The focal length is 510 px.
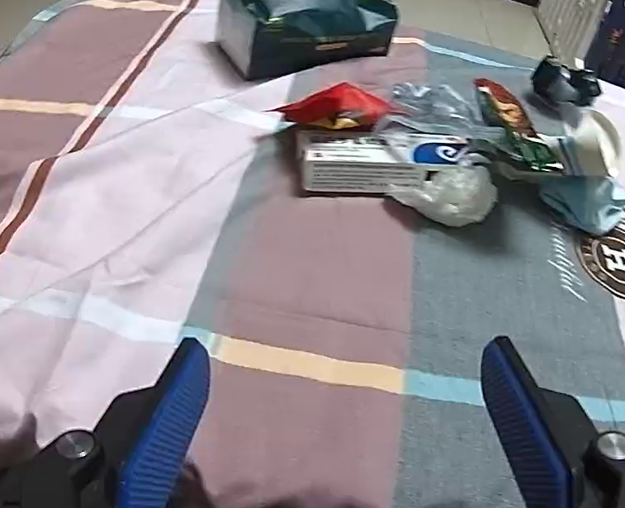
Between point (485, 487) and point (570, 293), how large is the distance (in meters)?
0.158

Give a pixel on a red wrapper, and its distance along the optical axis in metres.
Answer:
(335, 105), 0.347 metres

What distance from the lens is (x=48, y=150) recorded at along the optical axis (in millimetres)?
345

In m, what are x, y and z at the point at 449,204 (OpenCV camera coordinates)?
(0.092, -0.033, 0.334)

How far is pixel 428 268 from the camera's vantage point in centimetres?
31.8

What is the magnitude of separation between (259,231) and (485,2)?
2139mm

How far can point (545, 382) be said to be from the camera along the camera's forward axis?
0.271 metres

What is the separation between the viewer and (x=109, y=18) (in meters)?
0.486

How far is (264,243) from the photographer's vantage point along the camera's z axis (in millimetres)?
314

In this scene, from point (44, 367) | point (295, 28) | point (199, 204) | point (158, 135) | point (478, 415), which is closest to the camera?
point (44, 367)

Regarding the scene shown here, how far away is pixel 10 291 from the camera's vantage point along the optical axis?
0.863ft

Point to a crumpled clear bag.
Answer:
(447, 196)

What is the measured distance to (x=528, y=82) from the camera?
0.509 metres

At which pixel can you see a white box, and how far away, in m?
[364,167], 0.342 m

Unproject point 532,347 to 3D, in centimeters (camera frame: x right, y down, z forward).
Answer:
(13.3, 5.9, 28.6)

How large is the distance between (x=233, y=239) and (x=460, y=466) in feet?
0.609

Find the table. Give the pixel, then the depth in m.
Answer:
[281,282], 0.296 m

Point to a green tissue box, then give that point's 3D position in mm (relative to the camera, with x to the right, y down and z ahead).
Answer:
(306, 26), at (-7, -197, 413)

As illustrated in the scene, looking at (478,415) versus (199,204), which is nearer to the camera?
(478,415)

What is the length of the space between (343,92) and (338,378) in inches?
7.97

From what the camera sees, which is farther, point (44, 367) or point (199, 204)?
point (199, 204)

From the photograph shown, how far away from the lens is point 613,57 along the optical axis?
4.525 ft
